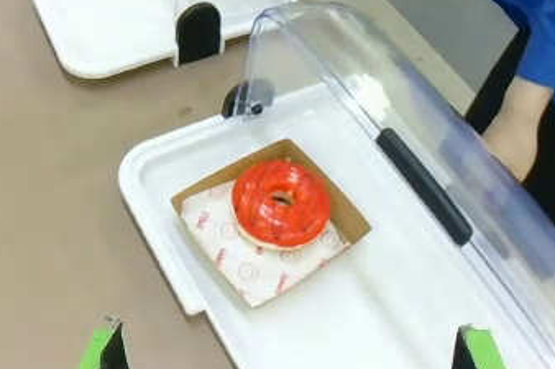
> I'm about to grab the red donut. How wide is it, in mm? Roughly is fine. Number only.
88
> How far is the donut box seen at <261, 273> from where the picture was taken, in mm? Roughly is fine. Number only.
530
> From this vantage point, how far off is the red donut, in mm? Roughly is fine. Number only.
539
